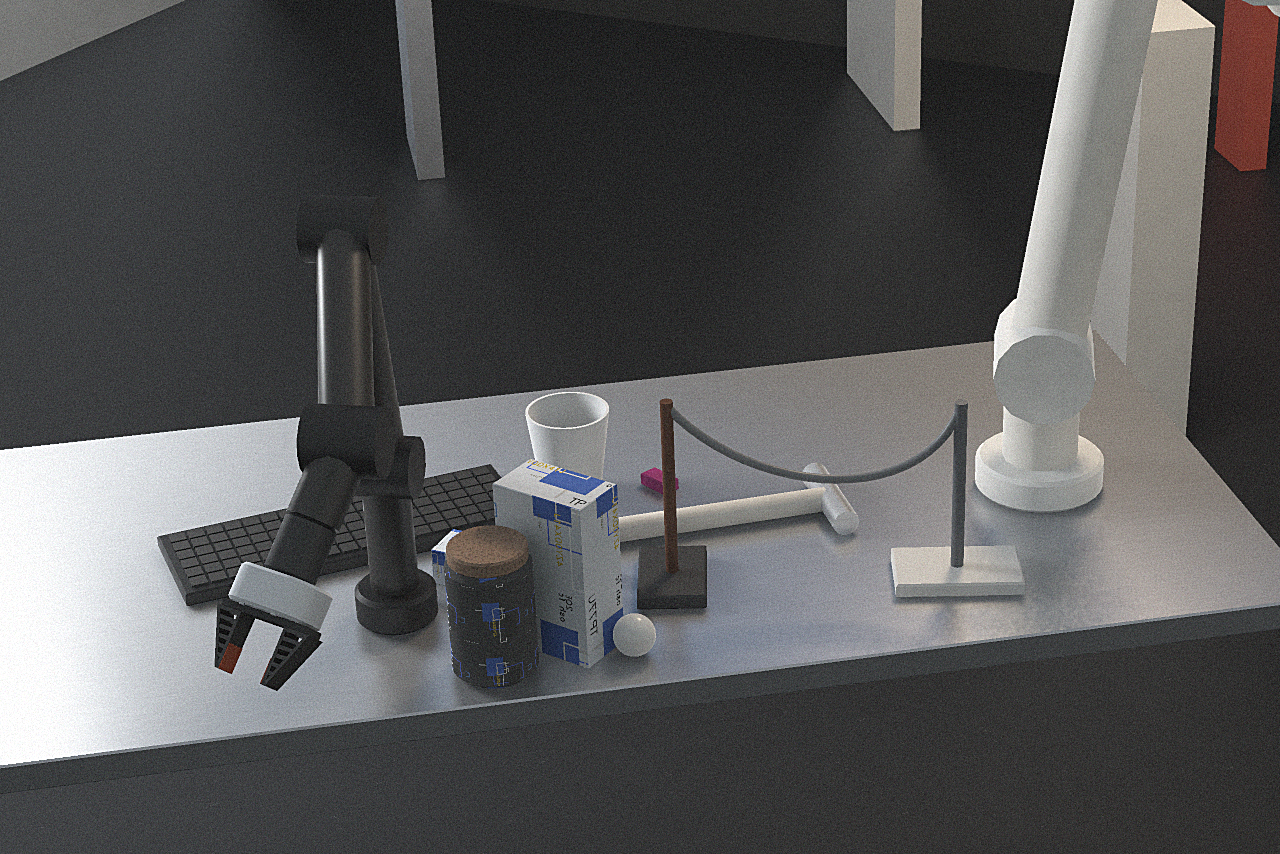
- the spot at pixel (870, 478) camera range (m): 2.28
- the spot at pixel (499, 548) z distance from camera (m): 2.15
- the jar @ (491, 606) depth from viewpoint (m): 2.15
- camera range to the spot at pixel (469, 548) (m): 2.16
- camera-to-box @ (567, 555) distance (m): 2.17
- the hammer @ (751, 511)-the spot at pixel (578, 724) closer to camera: hammer @ (751, 511)
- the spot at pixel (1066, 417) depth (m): 2.40
